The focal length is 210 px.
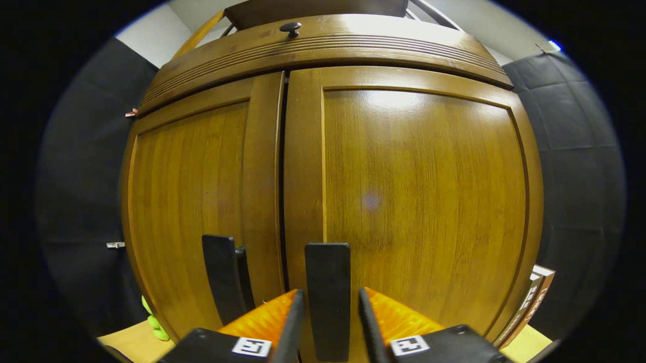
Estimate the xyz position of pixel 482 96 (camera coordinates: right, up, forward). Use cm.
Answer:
(16.9, 11.0, 14.6)

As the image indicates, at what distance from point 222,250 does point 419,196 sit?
0.159 meters

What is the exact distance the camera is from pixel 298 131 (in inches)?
6.48

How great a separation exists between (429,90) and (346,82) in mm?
81

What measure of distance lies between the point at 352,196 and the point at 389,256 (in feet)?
0.209

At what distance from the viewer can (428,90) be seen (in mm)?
155

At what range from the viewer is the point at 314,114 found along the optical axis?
16.5 cm

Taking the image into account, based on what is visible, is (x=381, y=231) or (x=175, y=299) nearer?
(x=381, y=231)

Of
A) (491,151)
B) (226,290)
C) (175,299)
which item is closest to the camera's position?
(226,290)

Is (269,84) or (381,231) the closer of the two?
(381,231)

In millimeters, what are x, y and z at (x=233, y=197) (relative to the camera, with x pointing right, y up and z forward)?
(-83, -15, 171)

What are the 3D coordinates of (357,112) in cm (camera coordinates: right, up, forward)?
(2.9, 6.8, 16.1)

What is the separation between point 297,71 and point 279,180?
0.416 feet

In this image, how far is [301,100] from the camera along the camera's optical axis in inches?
6.62

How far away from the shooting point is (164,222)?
17.9 centimetres

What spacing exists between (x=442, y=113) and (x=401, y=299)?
0.196 m

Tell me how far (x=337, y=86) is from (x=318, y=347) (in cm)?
25.3

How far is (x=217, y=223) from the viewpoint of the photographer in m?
0.170

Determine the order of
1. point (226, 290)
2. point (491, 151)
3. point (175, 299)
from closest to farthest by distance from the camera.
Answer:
point (226, 290) → point (491, 151) → point (175, 299)

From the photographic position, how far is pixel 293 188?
159 mm

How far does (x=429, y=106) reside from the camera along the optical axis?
0.154 meters

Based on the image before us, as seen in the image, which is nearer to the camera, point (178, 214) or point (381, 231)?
point (381, 231)

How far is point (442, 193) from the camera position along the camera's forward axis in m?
0.145
